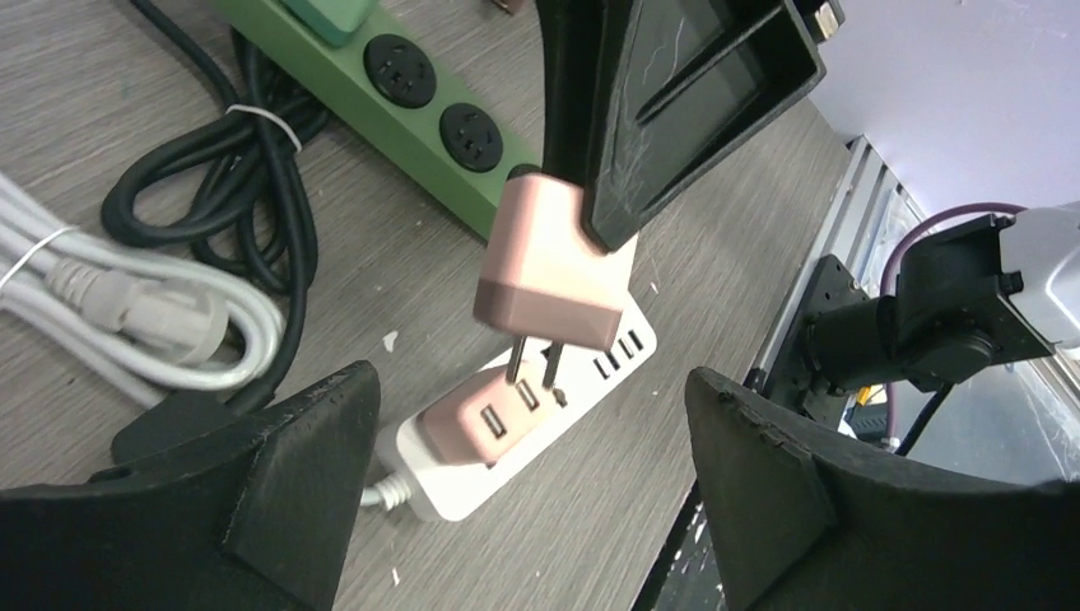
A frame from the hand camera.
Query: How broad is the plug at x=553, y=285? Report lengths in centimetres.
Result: 4 centimetres
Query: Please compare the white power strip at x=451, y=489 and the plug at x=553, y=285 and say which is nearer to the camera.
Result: the plug
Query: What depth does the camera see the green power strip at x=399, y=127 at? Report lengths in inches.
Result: 10 inches
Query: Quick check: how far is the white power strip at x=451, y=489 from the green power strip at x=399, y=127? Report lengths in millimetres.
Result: 164 millimetres
